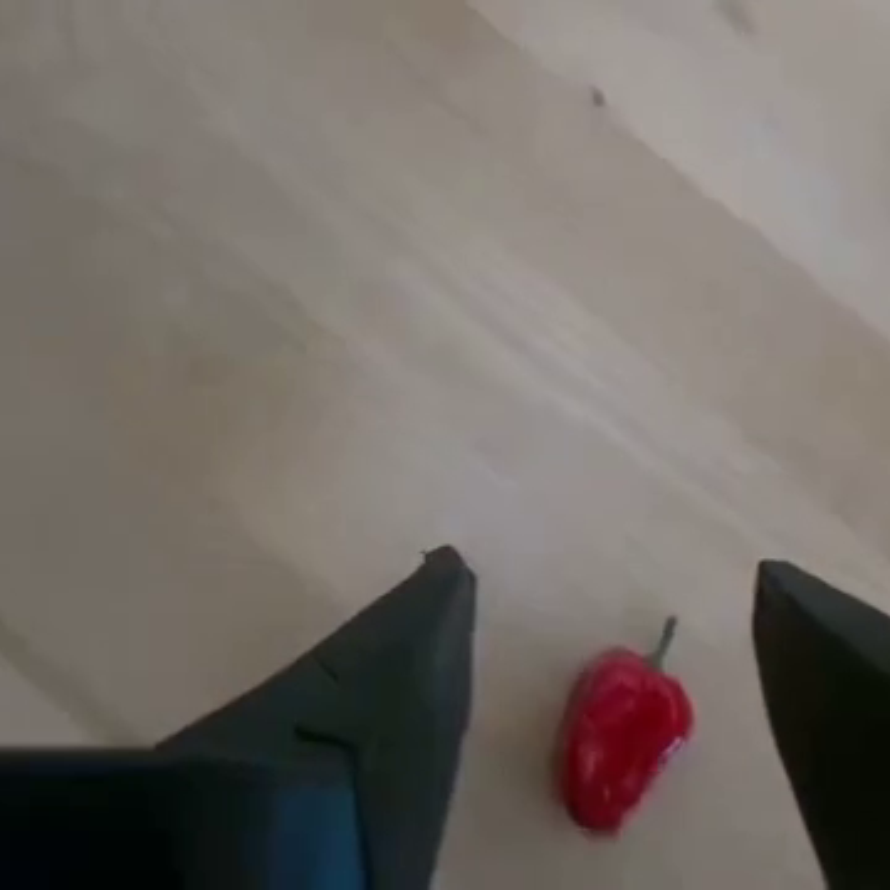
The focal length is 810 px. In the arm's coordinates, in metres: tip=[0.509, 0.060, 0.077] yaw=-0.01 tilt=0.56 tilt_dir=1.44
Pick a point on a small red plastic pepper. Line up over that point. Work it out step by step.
Small red plastic pepper: at (629, 713)
Spot straight below the gripper: (565, 596)
Gap right in the picture ≈ 0.011 m
Gap up in the picture ≈ -0.024 m
Picture right, in the arm's axes = (cos(yaw), sin(yaw)) = (cos(-0.01), sin(-0.01)) = (1.000, -0.010)
Picture up, in the arm's axes = (-sin(yaw), cos(yaw)) = (0.010, 1.000)
Move = gap right × picture right + gap up × picture up = 0.011 × (1.000, -0.010) + (-0.024) × (0.010, 1.000) = (0.011, -0.024) m
New position = tip + move = (0.509, 0.060) + (0.011, -0.024) = (0.520, 0.036) m
Distance to move = √(0.011² + (-0.024)²) = 0.026 m
Lined up to begin with (within 0.02 m)? 0.026 ≥ 0.02, so no
